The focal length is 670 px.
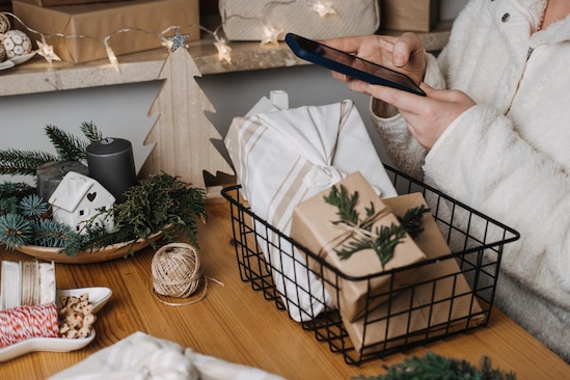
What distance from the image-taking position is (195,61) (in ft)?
5.00

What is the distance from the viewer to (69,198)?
3.51 ft

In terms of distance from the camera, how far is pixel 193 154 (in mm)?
1383

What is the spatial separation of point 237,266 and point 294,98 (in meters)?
0.76

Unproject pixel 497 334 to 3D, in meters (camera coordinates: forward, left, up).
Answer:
(0.91, -0.29, -0.20)

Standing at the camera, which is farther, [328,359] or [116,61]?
[116,61]

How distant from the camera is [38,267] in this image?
38.5 inches

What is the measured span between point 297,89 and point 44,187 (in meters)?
0.81

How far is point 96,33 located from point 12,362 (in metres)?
0.83

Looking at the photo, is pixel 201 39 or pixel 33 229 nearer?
pixel 33 229

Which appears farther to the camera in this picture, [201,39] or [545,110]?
[201,39]

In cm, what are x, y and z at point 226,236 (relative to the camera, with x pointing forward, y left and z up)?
(122, 11, -8)

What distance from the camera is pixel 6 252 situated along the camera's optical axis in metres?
1.16

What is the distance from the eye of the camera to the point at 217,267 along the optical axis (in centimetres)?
111

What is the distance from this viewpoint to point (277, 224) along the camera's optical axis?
37.4 inches

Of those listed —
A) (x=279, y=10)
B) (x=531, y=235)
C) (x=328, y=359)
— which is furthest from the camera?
(x=279, y=10)

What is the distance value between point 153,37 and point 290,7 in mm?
331

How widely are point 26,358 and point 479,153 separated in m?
0.71

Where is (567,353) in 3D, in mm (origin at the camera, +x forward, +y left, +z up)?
(1103, -469, -271)

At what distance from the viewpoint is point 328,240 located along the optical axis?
784mm

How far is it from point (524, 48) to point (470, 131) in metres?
0.31

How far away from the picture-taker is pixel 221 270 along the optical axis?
3.59 feet

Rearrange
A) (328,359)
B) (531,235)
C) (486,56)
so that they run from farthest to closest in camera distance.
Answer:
(486,56), (531,235), (328,359)
